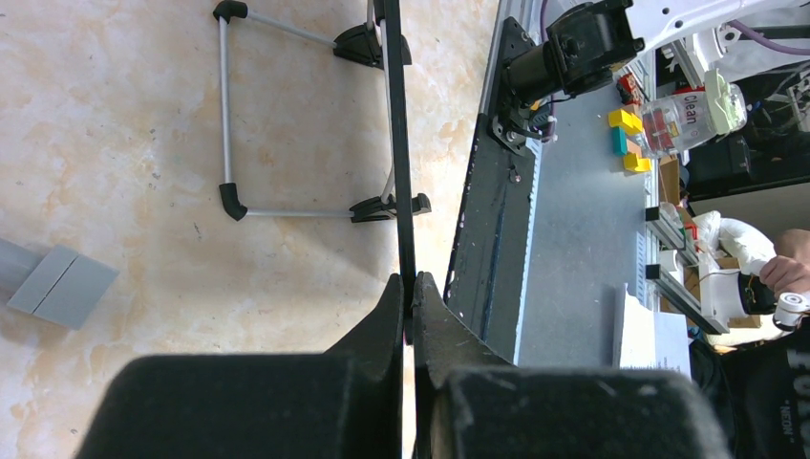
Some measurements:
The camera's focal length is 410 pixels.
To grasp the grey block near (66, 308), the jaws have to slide left.
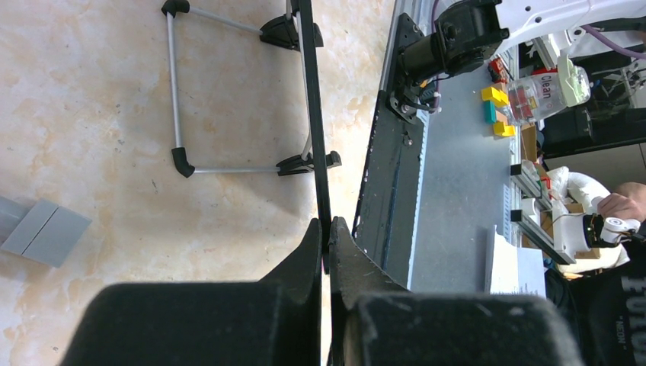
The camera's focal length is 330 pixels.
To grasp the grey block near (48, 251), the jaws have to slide left.
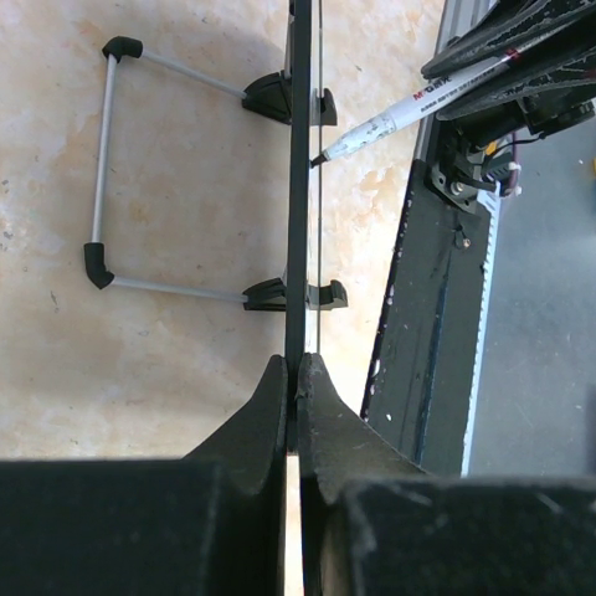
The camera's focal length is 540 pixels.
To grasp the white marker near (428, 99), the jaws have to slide right.
